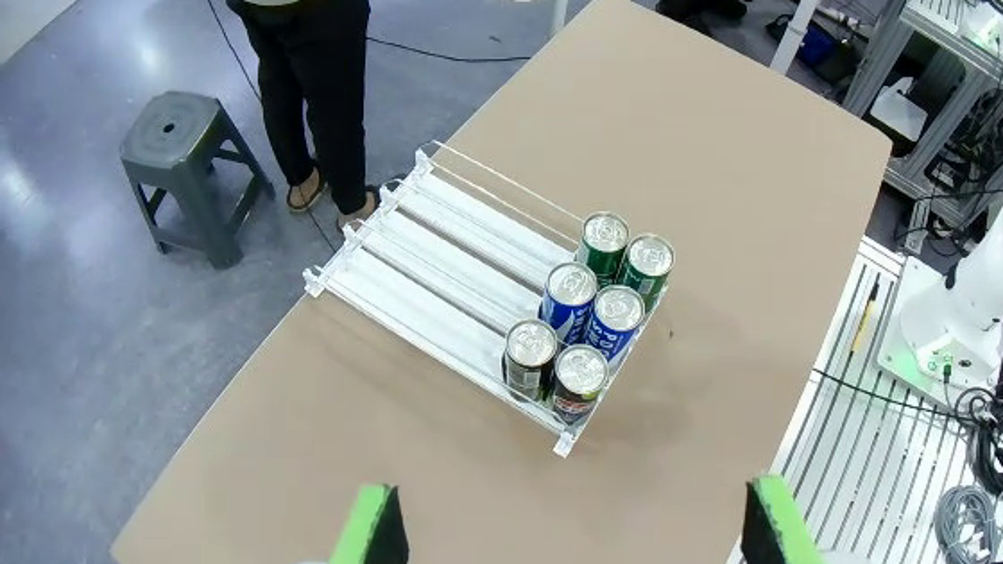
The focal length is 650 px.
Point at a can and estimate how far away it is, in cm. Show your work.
Location: (582, 314)
Edges: (542, 294), (590, 309)
Apparent size = √((590 - 542)² + (309 - 294)²) = 50 px
True size ≈ 5.0 cm
Depth = focal length × true size / apparent size = 650 × 5.0 / 50 = 65.0 cm
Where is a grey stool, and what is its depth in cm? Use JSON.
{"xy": [181, 162], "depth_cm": 137.8}
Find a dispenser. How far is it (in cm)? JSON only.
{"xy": [450, 240], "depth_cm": 81.6}
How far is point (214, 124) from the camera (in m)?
1.46
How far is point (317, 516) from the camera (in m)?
0.64
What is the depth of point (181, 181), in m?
1.42
